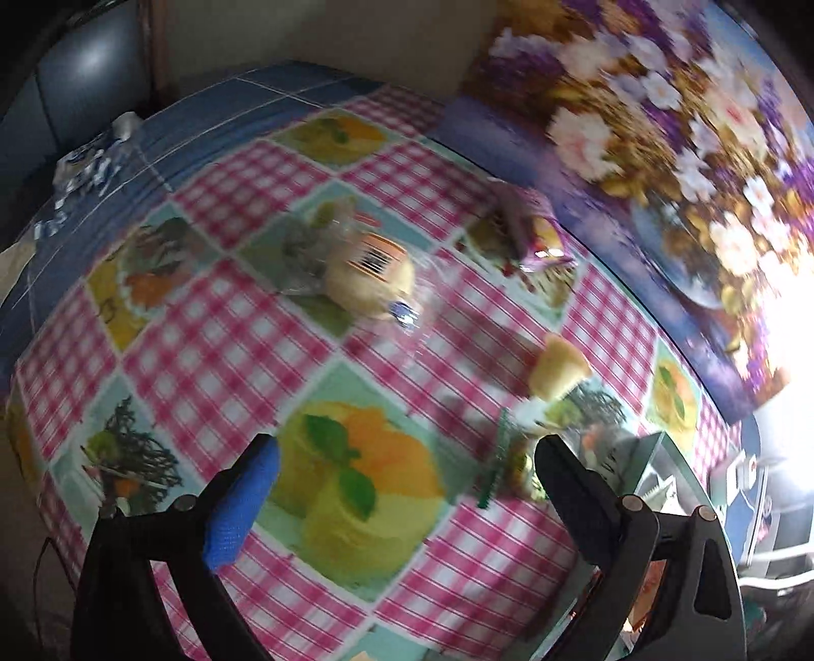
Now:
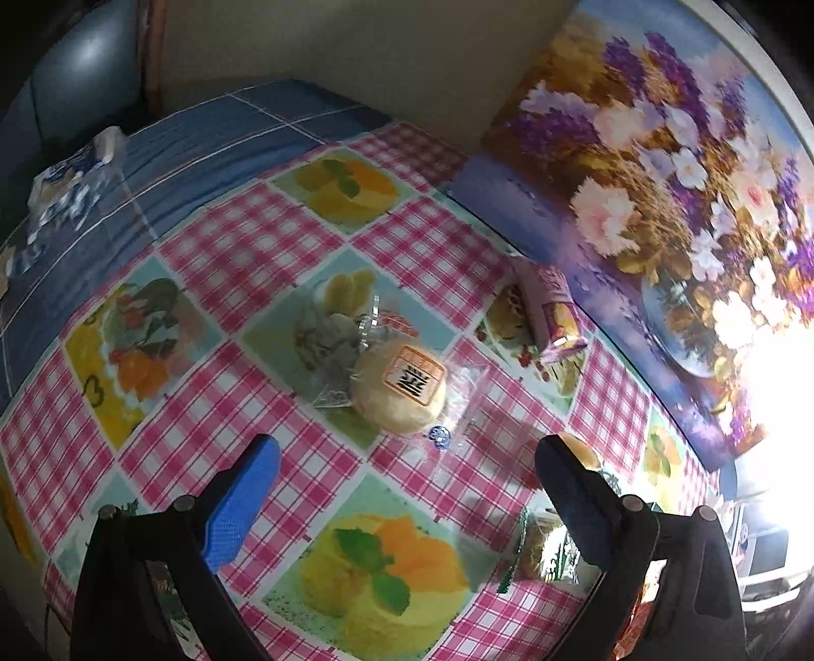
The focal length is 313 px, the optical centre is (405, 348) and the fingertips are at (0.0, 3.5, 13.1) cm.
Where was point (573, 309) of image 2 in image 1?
[556, 226]
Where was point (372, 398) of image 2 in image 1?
[338, 279]
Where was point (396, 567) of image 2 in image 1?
[363, 462]
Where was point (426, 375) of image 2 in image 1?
[388, 256]
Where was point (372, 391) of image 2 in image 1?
[336, 271]
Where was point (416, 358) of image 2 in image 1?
[380, 243]
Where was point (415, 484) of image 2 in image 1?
[387, 375]
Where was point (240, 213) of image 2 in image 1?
[243, 163]
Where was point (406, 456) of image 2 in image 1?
[377, 347]
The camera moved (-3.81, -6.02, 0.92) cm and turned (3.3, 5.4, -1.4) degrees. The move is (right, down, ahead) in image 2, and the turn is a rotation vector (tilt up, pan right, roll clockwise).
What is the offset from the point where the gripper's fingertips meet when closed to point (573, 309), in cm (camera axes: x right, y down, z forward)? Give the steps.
In image 1: (556, 226)
Lens distortion: too large to triangulate
Depth ≈ 25.4 cm
Right of the camera ≈ 15.3 cm
Down from the camera ≈ -3.6 cm
From the fingertips = (right, down, depth) - fingertips = (15.3, -3.6, 25.4) - (0.0, 3.5, 13.1) = (15.3, -7.1, 12.3) cm
Between the fingers? no
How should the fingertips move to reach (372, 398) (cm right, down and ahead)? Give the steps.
In image 1: (338, 279)
Lens distortion: small
Without the rotation = (338, 279) rotated by (-3.3, -5.4, 1.4) degrees = (309, 294)
Disparity in y = 294 - 398 = -104 px
Pixels from centre = 294 - 348 = -54 px
Depth = (focal length × move down - pixels from centre × move ahead) / disparity = (313 × (-6.02) - (-54) × 0.92) / (-104) = (-1884.26 - (-49.68)) / (-104) = -1834.58 / (-104) = 17.6 cm
Right of the camera = (x - centre x) × depth / focal length = (372 - 405) × 17.6 / 313 = -1.9 cm
Down from the camera = (y - centre y) × depth / focal length = (398 - 348) × 17.6 / 313 = 2.8 cm
From the fingertips = (right, down, depth) - fingertips = (-1.9, 2.8, 17.6) - (0.0, 3.5, 13.1) = (-1.9, -0.7, 4.5) cm
Between the fingers? no
